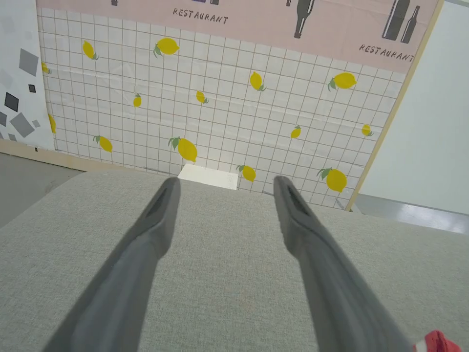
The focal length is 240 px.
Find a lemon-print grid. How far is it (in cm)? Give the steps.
Position in the image: (238, 127)
Edge pixels: (45, 77), (375, 141)
Span in pixels = √((375 − 45)² + (141 − 77)²) = 336 px
True span ≈ 125.3 cm
Distance = focal length × true span ÷ span in pixels = 240 × 125.3 ÷ 336 = 89.5 cm
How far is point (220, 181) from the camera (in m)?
0.903
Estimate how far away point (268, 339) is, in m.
0.206
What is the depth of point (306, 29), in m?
0.730
